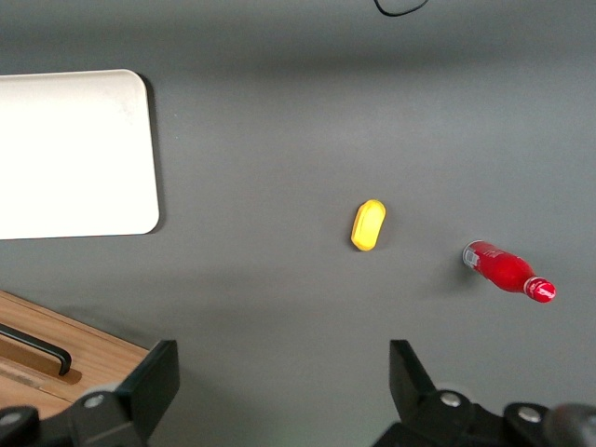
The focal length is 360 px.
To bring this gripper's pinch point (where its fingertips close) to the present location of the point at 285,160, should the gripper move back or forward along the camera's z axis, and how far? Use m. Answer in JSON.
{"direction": "forward", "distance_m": 0.432}

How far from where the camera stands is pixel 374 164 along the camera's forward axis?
0.587 metres

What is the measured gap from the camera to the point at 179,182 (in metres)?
0.592

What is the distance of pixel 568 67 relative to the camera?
562 millimetres

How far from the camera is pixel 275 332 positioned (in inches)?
24.86

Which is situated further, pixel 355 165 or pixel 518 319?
pixel 518 319

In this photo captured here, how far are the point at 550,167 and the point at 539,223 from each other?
0.313 ft

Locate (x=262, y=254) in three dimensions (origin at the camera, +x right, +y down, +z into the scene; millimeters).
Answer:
(-68, 52, 610)

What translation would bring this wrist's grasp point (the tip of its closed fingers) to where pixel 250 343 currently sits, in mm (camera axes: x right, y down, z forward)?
(-83, 158, 479)

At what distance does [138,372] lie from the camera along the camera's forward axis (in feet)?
0.373

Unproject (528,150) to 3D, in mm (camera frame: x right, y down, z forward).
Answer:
(370, -121, 582)

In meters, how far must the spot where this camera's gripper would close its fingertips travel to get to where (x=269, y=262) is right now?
0.460

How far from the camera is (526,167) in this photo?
586 millimetres

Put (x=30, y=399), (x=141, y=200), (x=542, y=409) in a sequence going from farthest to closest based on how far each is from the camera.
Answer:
(x=141, y=200)
(x=30, y=399)
(x=542, y=409)

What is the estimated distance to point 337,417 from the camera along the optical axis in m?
0.656

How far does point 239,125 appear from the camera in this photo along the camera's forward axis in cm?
57.8

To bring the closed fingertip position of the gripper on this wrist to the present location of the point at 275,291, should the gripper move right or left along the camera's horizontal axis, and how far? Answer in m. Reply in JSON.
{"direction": "left", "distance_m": 0.037}

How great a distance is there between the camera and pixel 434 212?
59.9 centimetres

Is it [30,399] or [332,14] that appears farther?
[332,14]

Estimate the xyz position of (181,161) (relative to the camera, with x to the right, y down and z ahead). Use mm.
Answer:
(-198, -102, 587)

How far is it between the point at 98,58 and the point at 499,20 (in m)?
0.632

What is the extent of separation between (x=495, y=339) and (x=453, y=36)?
0.515 metres

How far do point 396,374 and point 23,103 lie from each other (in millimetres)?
703

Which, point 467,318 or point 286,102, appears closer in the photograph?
point 286,102

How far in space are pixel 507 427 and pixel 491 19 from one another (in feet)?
2.100

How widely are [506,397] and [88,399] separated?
0.749 metres

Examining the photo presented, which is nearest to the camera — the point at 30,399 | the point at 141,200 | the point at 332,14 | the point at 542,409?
the point at 542,409
